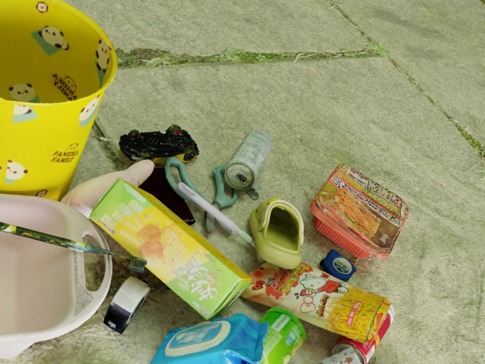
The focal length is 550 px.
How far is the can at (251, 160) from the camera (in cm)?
101.6
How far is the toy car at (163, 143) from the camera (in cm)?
97.2
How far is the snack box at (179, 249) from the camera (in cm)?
76.2
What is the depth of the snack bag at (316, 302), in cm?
83.7
